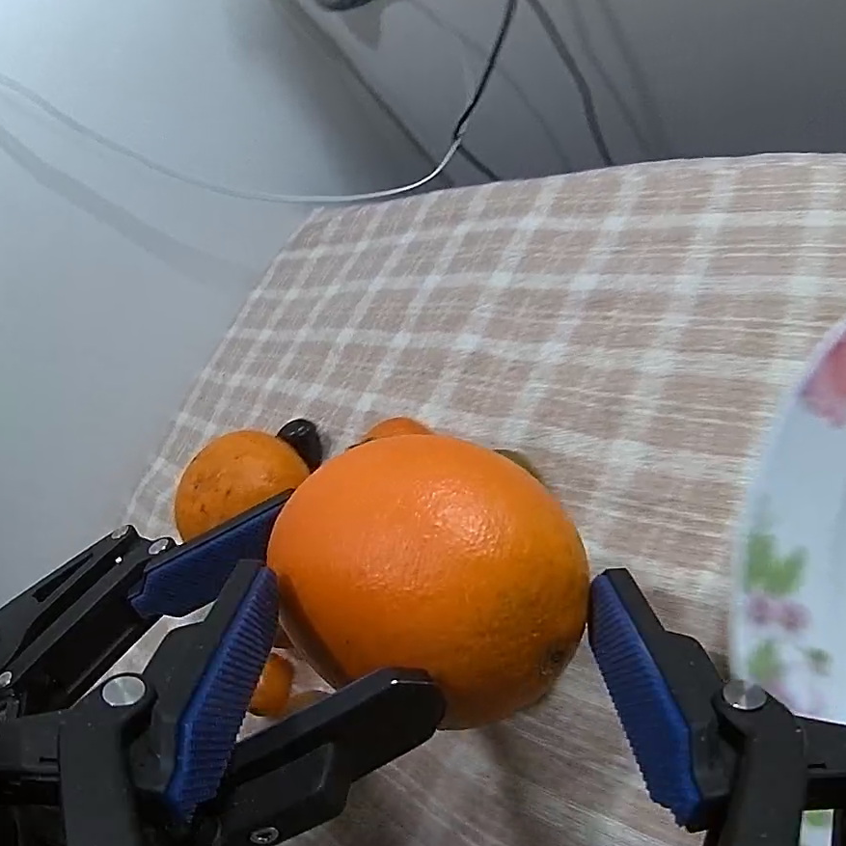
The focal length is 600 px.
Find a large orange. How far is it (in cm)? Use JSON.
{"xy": [419, 553], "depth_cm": 10.5}
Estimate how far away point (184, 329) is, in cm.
44.8
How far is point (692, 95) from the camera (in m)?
0.363
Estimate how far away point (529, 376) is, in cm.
24.6
